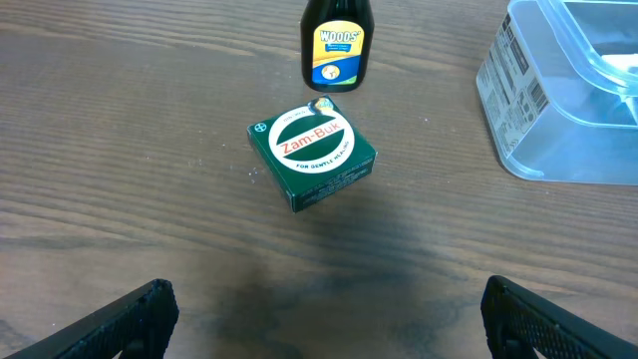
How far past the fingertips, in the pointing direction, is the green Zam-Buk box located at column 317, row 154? Roughly 124 mm.
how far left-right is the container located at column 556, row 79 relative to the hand For the container located at column 556, row 79: 136 mm right.
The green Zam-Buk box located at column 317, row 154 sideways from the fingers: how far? Estimate: 2 mm left.
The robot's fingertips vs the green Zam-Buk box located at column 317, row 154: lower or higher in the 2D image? The robot's fingertips are lower in the 2D image.
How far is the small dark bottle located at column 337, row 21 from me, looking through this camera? That's 219 mm.
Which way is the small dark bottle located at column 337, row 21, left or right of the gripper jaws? Should be right.
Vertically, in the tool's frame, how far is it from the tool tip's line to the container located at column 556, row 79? You need 43 mm up.
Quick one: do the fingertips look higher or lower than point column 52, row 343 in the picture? The fingertips are higher in the picture.
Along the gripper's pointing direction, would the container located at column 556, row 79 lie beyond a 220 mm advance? No.
